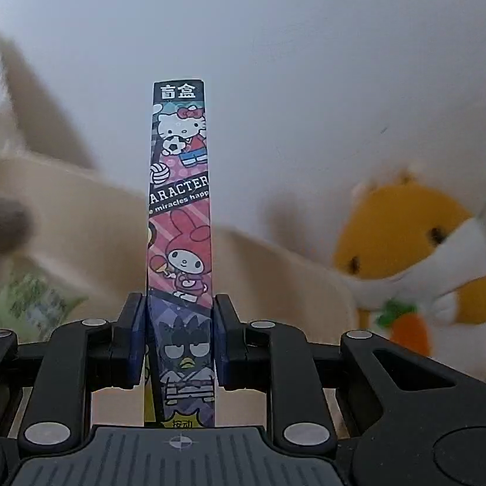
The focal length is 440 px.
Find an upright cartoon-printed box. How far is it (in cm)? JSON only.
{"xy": [181, 238], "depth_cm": 13.3}
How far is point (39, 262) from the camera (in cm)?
36.5
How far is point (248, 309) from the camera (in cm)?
29.1
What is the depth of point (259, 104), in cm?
30.2
